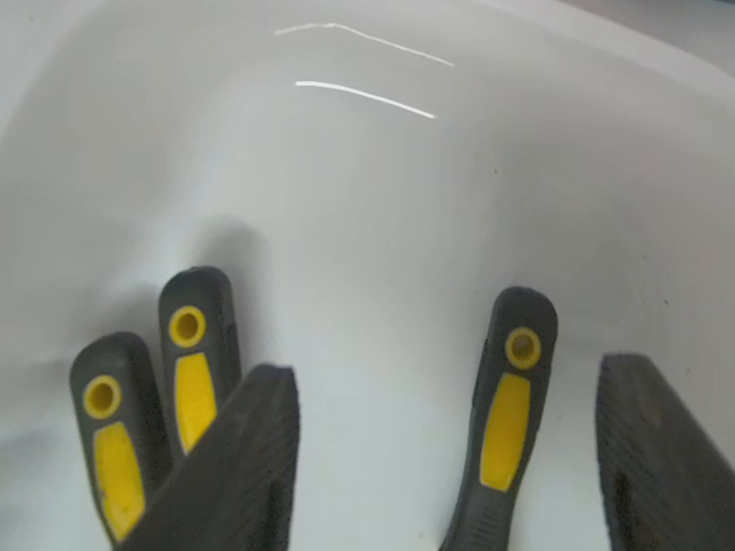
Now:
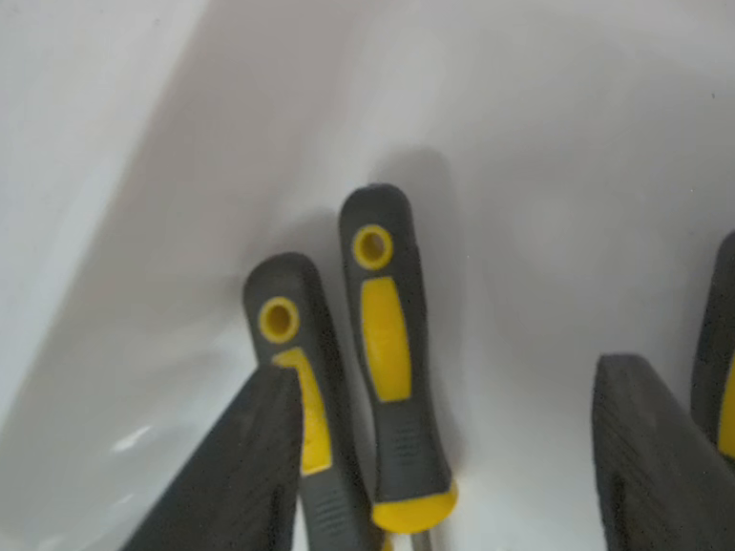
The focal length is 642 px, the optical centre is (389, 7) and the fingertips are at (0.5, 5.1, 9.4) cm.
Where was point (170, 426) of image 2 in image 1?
out of view
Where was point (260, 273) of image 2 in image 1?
[87, 354]
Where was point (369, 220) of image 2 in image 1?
[186, 301]
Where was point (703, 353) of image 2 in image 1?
[475, 398]
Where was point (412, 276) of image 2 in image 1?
[225, 351]
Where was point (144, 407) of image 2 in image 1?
out of view
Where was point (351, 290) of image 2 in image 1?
[168, 367]
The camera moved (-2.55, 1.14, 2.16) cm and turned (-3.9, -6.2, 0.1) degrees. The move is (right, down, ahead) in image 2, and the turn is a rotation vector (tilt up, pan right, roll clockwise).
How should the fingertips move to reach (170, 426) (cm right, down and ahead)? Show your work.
In image 1: out of view, so can't triangulate
Depth by eye ≈ 14.3 cm
Right of the camera ≈ -4.9 cm
Down from the camera ≈ 8.7 cm
From the fingertips = (right, down, depth) − fingertips = (-4.9, 8.7, 14.3) − (0.5, 5.1, 9.4) = (-5.4, 3.6, 4.9) cm
Is that point where the fingertips would close? no
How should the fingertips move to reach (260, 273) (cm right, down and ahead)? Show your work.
In image 1: (87, 354)
Lens distortion: small
Corrected for the turn = (87, 354) rotated by (3.9, 6.2, -0.1) degrees = (177, 287)
Shift in x = 177 − 260 = -83 px
Pixels from centre = 177 − 389 = -212 px
Depth = (focal length × move right − pixels from centre × move ahead) / shift = (642 × (-2.55) − (-212) × 2.16) / (-83) = (-1637.1 − (-457.92)) / (-83) = -1179.18 / (-83) = 14.2 cm
Right of the camera ≈ -2.9 cm
Down from the camera ≈ 5.5 cm
From the fingertips = (right, down, depth) − fingertips = (-2.9, 5.5, 14.2) − (0.5, 5.1, 9.4) = (-3.4, 0.4, 4.8) cm
Is that point where the fingertips would close? no
